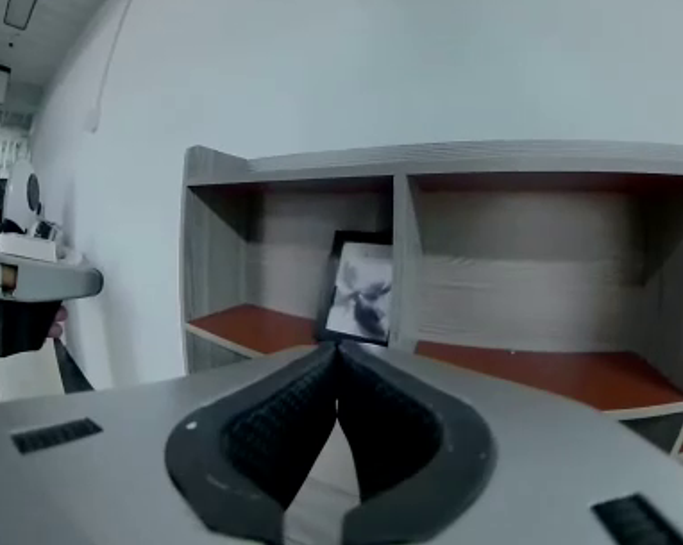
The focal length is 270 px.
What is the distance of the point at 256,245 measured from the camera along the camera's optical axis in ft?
1.531

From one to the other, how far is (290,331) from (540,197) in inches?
14.82

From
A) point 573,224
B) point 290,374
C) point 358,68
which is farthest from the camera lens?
point 358,68

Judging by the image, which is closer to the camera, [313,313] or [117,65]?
[313,313]

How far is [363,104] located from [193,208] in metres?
0.301

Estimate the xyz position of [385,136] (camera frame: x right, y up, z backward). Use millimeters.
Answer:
(64, 191, -347)

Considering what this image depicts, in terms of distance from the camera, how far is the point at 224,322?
1.305 ft

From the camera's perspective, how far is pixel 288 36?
1.252 ft

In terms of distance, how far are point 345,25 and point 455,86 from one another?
22.7 centimetres

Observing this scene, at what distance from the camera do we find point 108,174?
2.411 ft

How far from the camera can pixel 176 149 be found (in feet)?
1.788

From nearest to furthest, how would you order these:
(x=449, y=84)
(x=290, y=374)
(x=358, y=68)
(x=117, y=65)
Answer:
1. (x=290, y=374)
2. (x=449, y=84)
3. (x=358, y=68)
4. (x=117, y=65)

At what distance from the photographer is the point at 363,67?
13.37 inches

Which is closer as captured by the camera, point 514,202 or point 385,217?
point 514,202

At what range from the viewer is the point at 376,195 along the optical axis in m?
0.367

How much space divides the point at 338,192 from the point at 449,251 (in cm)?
17.2

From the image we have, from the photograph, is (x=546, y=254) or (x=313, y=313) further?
(x=313, y=313)

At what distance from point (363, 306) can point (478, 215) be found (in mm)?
186

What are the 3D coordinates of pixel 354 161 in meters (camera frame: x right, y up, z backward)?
(0.020, 0.155, -0.358)

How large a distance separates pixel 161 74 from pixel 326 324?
0.834 meters

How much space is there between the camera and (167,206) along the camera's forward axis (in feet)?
1.892

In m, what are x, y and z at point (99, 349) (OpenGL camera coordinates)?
(-0.994, -0.375, -0.919)

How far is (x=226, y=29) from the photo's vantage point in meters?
0.443
